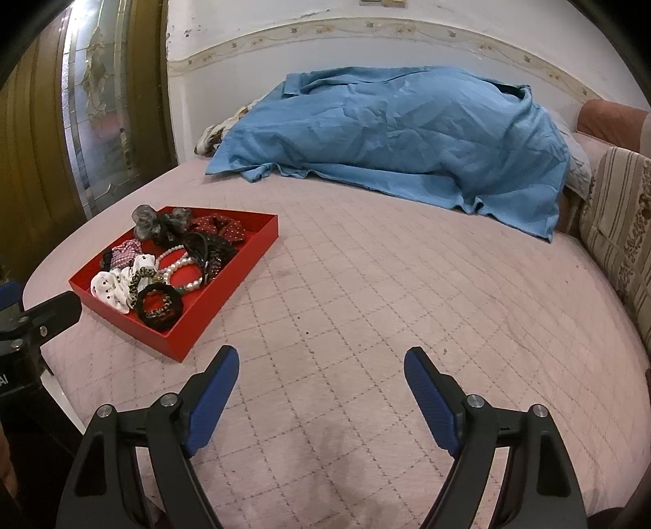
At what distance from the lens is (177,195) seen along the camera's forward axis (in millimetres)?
524

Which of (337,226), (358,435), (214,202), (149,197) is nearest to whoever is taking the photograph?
(358,435)

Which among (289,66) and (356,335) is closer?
(356,335)

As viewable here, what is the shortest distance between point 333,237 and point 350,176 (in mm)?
276

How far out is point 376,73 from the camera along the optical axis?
618 mm

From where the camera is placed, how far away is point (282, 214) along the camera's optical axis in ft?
1.379

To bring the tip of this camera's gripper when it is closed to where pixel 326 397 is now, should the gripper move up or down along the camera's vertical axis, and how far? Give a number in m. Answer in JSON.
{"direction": "down", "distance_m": 0.051}

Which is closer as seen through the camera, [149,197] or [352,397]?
[352,397]

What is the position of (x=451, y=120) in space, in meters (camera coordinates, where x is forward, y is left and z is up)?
(0.422, -0.293, 0.361)

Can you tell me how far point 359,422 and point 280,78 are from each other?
43.29 inches

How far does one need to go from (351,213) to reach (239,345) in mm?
309

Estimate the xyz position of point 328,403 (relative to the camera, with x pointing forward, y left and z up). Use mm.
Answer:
(169, -5, -91)

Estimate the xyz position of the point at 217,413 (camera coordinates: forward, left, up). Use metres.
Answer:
(0.078, 0.039, -0.050)

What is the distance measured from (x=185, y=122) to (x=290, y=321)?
134.2 centimetres

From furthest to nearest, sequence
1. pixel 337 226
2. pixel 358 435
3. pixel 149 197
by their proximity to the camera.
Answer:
1. pixel 149 197
2. pixel 337 226
3. pixel 358 435

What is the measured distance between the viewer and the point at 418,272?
0.302m

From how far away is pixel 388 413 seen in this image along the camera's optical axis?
0.528ft

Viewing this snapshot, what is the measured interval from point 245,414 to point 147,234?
0.931ft

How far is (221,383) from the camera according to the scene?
0.087 meters

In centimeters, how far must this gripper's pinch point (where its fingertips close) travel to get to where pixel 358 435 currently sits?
7.8

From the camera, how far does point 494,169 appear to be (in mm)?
440

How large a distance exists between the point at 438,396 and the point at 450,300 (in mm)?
218

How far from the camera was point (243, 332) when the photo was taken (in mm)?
220

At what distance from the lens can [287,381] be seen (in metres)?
0.183

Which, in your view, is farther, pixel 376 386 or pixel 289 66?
pixel 289 66

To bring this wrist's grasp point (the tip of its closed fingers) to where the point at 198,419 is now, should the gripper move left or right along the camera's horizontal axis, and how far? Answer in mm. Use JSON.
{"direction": "left", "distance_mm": 41}

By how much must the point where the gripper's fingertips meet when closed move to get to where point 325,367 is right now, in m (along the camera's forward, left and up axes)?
(0.066, -0.002, -0.034)
